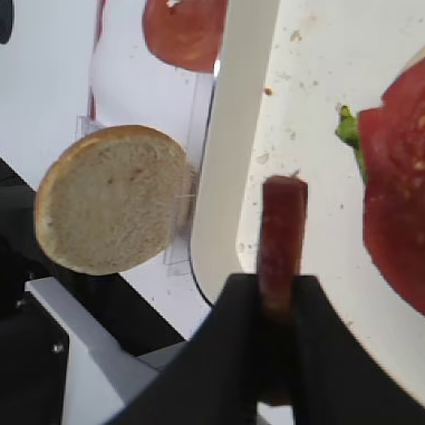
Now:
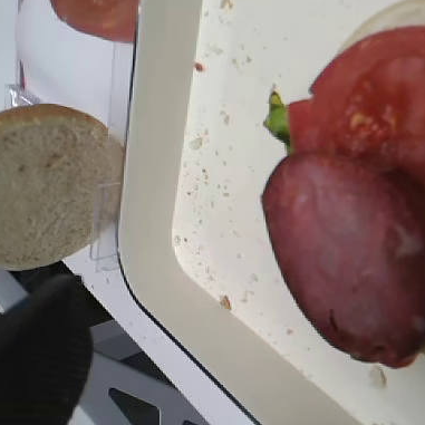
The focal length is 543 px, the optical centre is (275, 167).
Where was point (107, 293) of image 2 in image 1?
[168, 305]
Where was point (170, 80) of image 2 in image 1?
[242, 103]
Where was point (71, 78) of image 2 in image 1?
[143, 108]
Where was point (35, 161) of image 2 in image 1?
[121, 174]
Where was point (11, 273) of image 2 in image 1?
[70, 292]
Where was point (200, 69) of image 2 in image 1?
[269, 93]
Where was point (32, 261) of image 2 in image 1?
[111, 267]
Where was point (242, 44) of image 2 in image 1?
[309, 70]
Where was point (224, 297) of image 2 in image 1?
hidden
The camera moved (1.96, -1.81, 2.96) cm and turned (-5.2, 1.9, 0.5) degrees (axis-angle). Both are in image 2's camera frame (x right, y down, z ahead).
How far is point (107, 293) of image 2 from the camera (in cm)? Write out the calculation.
Same point in image 1: (168, 305)
Lens distortion: small
Corrected for the turn = (168, 305) rotated by (5.2, -1.9, -0.5) degrees = (152, 255)
Shift in x = 152 - 107 = 45 px
Pixels from centre = 152 - 275 = -123 px
Depth = (focal length * move right - pixels from centre * move ahead) / shift = (543 * 1.96 - (-123) * 2.96) / 45 = (1064.28 - (-364.08)) / 45 = 1428.36 / 45 = 31.7 cm
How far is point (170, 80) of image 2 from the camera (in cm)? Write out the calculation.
Same point in image 1: (242, 103)
Lens distortion: small
Corrected for the turn = (242, 103) rotated by (5.2, -1.9, -0.5) degrees = (222, 52)
Shift in x = 222 - 170 = 52 px
Pixels from centre = 222 - 275 = -53 px
Depth = (focal length * move right - pixels from centre * move ahead) / shift = (543 * 1.96 - (-53) * 2.96) / 52 = (1064.28 - (-156.88)) / 52 = 1221.16 / 52 = 23.5 cm
